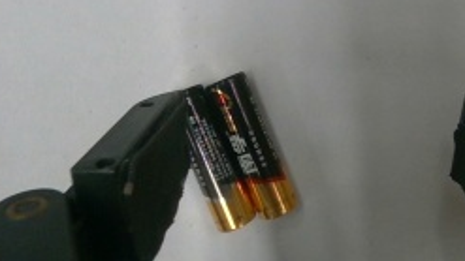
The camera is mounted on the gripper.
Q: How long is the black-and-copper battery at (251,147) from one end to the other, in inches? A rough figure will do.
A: 2 in
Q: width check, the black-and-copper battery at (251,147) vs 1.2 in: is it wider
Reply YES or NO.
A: NO
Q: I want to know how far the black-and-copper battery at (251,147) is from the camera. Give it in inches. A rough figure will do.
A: 5 in
